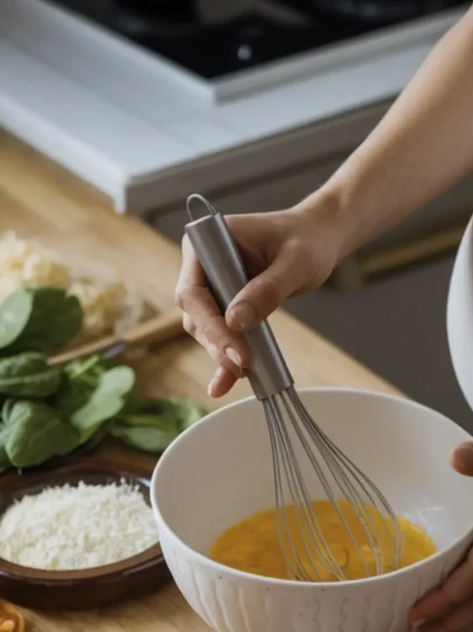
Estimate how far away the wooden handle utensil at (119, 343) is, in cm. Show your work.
Opposite edges: (53, 364), (182, 316)
True size ≈ 13.9 cm
Size in pixels = sqrt((182 - 53)^2 + (364 - 316)^2) = 138 px
Focal length ≈ 1420 px
Distance = focal length * true size / size in pixels = 1420 * 13.9 / 138 = 143.0 cm
